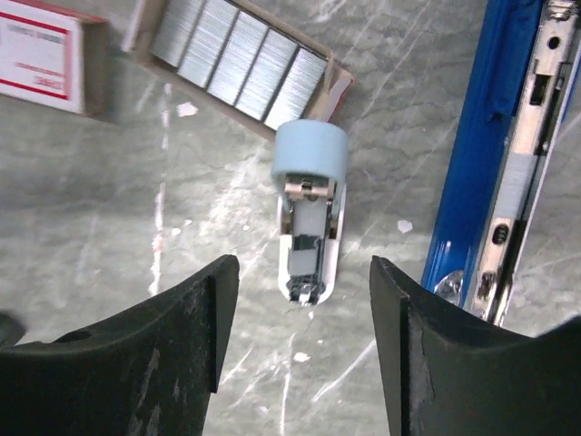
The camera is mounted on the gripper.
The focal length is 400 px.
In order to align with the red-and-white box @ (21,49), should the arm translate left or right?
left
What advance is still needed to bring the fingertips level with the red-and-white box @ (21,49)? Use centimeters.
approx. 6.7 centimeters
